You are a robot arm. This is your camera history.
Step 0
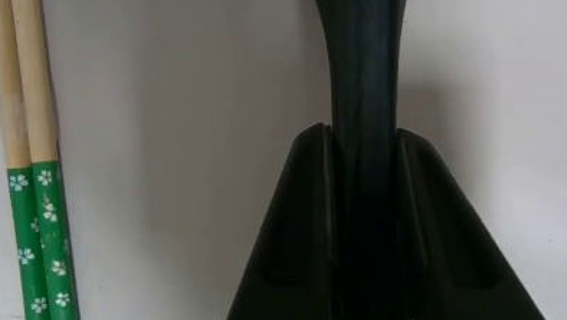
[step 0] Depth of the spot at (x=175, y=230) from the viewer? 6.2 in.
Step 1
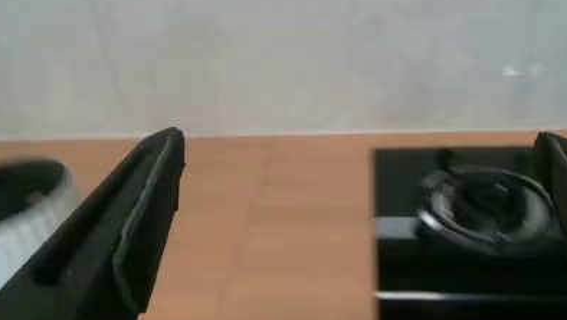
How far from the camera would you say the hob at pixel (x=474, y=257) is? 24.1 in.
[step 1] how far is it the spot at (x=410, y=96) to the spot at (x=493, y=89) 6.3 in.
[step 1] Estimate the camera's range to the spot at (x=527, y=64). 33.0 in.
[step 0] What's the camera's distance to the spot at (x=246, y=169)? 6.0 in.
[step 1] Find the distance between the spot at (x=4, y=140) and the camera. 40.9 in.
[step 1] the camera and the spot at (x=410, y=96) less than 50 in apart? Yes.
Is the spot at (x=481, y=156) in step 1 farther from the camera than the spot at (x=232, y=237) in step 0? Yes.
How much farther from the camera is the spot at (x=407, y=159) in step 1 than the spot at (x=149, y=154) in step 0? 26.5 in.
